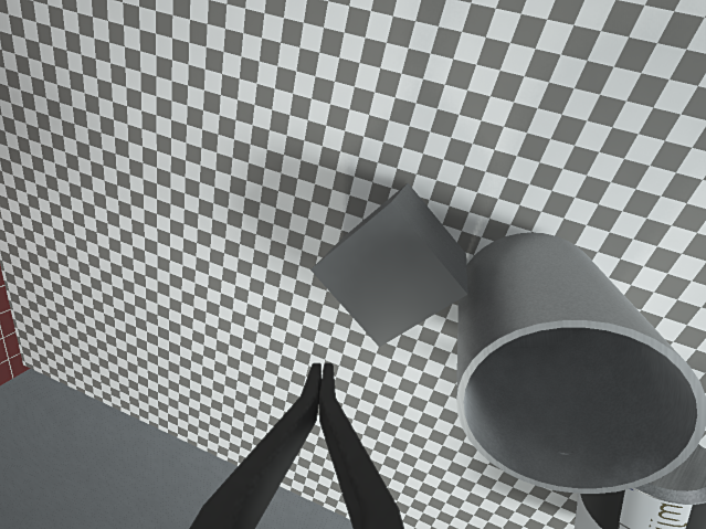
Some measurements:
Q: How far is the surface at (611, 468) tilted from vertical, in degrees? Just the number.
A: 0
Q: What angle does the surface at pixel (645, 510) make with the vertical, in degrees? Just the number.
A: 69
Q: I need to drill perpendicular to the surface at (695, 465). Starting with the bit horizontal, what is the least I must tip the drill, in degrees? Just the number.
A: 0
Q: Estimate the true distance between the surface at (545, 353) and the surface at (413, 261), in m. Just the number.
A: 0.13
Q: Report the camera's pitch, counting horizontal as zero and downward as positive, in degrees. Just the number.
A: 63
